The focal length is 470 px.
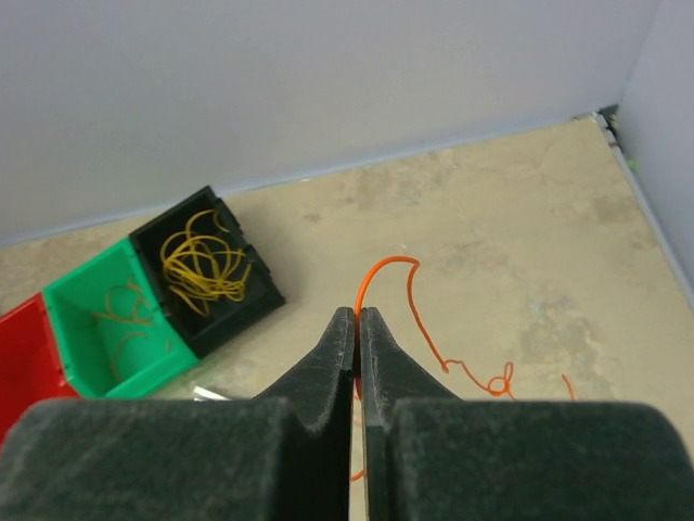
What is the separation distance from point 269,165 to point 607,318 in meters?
0.473

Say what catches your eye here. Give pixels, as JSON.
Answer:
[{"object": "orange cable", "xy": [388, 261]}]

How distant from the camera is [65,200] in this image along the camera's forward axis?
69.5 centimetres

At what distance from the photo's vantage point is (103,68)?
522 millimetres

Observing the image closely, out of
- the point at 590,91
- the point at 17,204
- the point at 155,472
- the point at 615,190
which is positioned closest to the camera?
the point at 155,472

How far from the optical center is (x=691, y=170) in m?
0.505

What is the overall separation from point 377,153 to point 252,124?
178mm

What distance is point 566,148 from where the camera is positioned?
613 millimetres

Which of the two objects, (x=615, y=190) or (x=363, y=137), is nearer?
(x=615, y=190)

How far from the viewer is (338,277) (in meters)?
0.594

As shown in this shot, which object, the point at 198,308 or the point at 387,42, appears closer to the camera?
the point at 387,42

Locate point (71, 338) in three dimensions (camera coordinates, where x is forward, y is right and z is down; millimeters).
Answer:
(557, -323, 91)

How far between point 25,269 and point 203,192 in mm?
339

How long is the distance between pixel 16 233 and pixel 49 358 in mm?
246

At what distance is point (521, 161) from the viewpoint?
2.031ft

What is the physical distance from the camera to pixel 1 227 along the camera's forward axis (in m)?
0.734

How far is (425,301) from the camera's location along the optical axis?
0.552 metres

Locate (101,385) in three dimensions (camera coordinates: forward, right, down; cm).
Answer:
(55.0, -28.5, 14.5)
